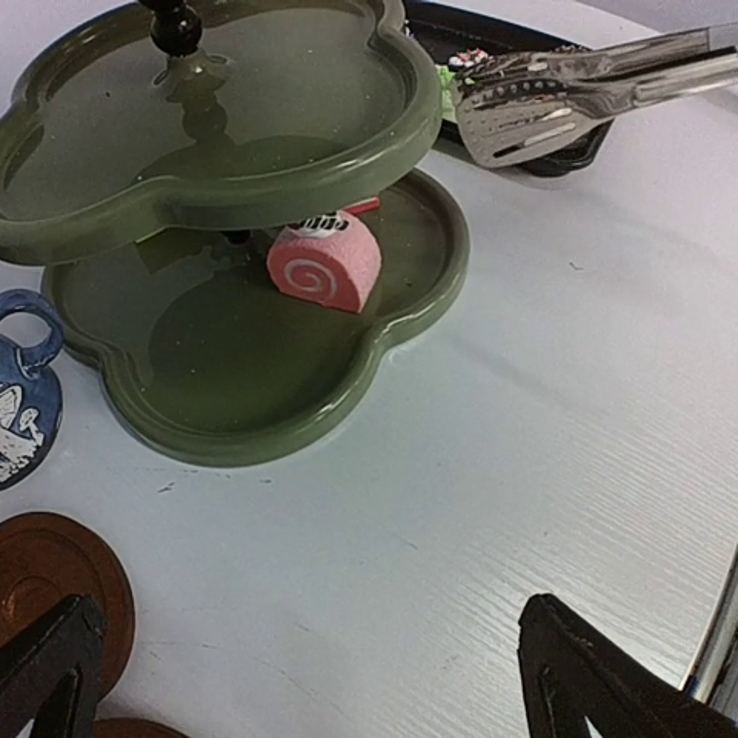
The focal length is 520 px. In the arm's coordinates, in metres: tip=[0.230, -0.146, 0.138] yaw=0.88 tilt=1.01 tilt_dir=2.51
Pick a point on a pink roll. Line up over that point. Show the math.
Pink roll: pixel (323, 260)
Spot straight below the gripper: (344, 646)
Error right in the image ~ -0.004 m
Error up in the image ~ 0.187 m
Image right, in the arm's axes = (cos(yaw), sin(yaw)) = (cos(0.88), sin(0.88)) = (0.637, 0.771)
Image up, in the arm's axes = (-sin(yaw), cos(yaw)) = (-0.771, 0.637)
Move = error right * image right + error up * image up = -0.004 * (0.637, 0.771) + 0.187 * (-0.771, 0.637) = (-0.147, 0.116) m
Target = tip + move = (0.230, -0.146) + (-0.147, 0.116) = (0.083, -0.030) m
Distance to move = sqrt((-0.147)**2 + 0.116**2) = 0.187 m
Lined up before moving (within 0.02 m)? 0.187 >= 0.02, so no
